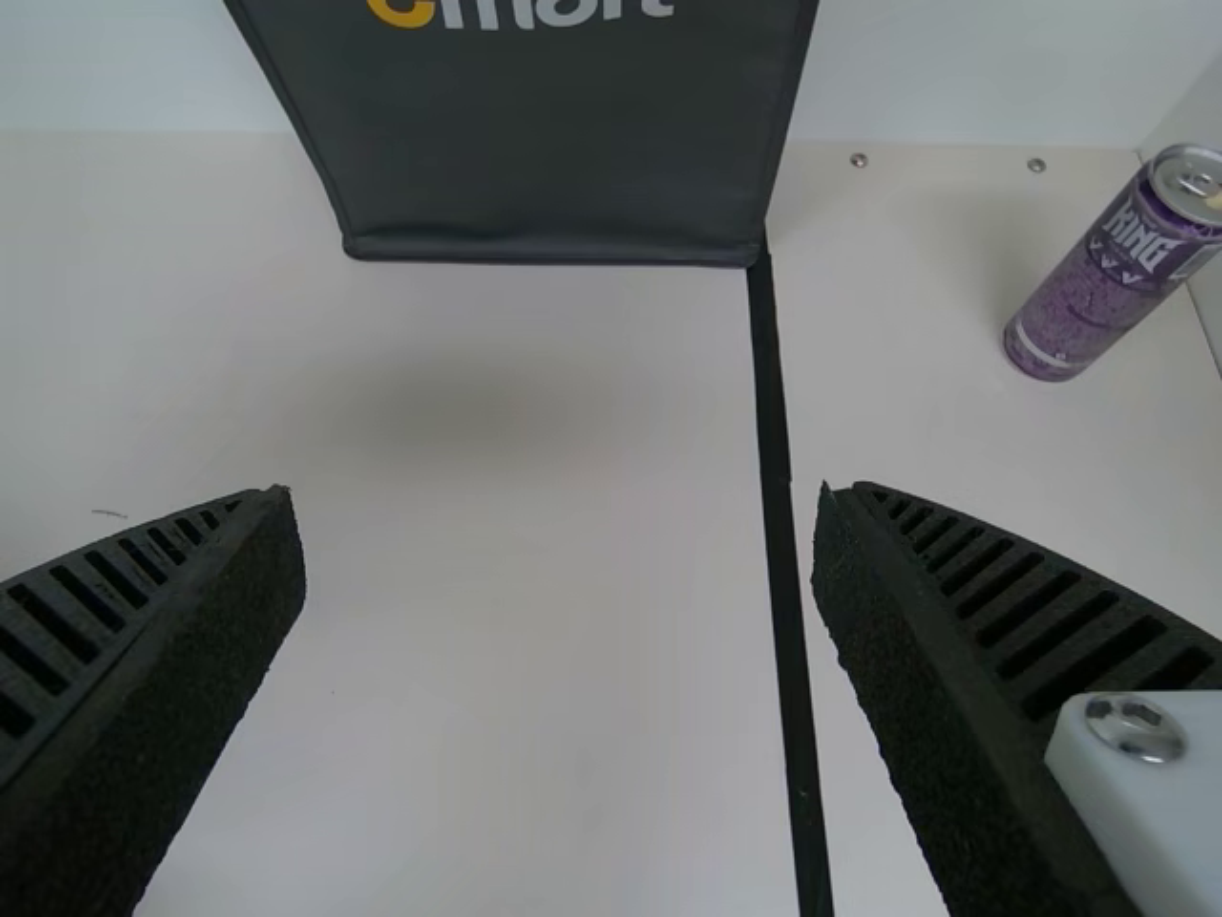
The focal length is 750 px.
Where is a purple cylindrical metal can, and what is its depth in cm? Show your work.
Location: (1156, 234)
Opposite edges: (1087, 233), (1164, 299)
Size in the image = sqrt((1164 - 1087)^2 + (299 - 233)^2) = 101 px
Physical size ≈ 5.5 cm
Depth = focal length * physical size / size in the image = 750 * 5.5 / 101 = 40.8 cm
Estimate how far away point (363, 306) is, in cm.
51.9
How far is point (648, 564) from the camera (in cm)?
44.5
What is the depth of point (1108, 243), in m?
0.404
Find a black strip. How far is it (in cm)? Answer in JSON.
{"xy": [812, 870], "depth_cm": 37.9}
